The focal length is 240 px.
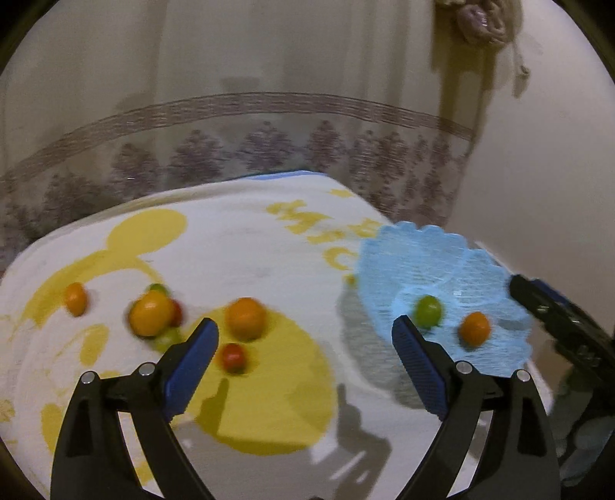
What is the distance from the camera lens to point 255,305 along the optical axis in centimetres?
20.8

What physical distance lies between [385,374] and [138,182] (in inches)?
22.05

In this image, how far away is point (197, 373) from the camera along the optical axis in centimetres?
8.2

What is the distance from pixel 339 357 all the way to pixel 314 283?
0.09 m

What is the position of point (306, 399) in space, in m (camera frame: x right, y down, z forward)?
(0.002, 0.122, 0.169)

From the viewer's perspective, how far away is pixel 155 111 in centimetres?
33.0

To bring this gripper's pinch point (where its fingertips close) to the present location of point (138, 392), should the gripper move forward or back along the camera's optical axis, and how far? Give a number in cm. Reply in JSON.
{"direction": "back", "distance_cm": 7.7}

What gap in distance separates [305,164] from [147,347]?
533 mm

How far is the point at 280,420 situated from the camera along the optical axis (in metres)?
0.15

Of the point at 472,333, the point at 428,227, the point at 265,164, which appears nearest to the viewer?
the point at 472,333

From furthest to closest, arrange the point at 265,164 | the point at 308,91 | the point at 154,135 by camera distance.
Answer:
the point at 265,164, the point at 308,91, the point at 154,135

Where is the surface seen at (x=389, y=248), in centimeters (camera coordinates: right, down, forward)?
(10.0, -0.5, 26.5)

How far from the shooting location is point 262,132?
1.572 feet

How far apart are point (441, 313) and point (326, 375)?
0.422 ft

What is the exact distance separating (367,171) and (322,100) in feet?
0.68

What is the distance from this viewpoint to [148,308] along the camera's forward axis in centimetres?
16.6

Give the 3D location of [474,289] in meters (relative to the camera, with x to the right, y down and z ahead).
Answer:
(0.221, 0.046, 0.247)

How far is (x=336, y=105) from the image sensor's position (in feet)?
1.66

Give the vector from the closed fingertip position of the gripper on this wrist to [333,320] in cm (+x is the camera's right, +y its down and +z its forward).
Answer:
(3.0, 3.3, 9.9)

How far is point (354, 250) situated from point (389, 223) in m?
0.11

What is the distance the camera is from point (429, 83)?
1.834ft

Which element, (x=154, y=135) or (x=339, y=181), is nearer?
(x=154, y=135)

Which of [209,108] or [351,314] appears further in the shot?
[209,108]

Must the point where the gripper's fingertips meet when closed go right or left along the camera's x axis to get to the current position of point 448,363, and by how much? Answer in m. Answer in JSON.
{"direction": "right", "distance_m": 0.055}

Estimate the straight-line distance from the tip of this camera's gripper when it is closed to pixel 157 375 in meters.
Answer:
0.09

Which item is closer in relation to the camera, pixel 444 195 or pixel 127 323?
pixel 127 323

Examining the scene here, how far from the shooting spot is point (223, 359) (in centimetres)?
17.6
